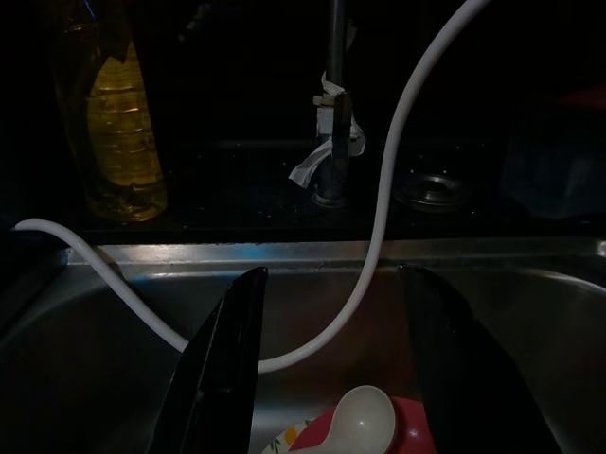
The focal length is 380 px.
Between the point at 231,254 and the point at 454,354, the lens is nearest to the point at 454,354.
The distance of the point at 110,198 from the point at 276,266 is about seventeen centimetres.
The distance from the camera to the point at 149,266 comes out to thirty-three centimetres.
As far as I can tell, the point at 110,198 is thirty-five centimetres from the camera.
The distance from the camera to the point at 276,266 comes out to thirty-four centimetres.
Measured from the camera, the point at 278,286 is thirty-four centimetres away.
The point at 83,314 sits thirty-one centimetres from the camera.
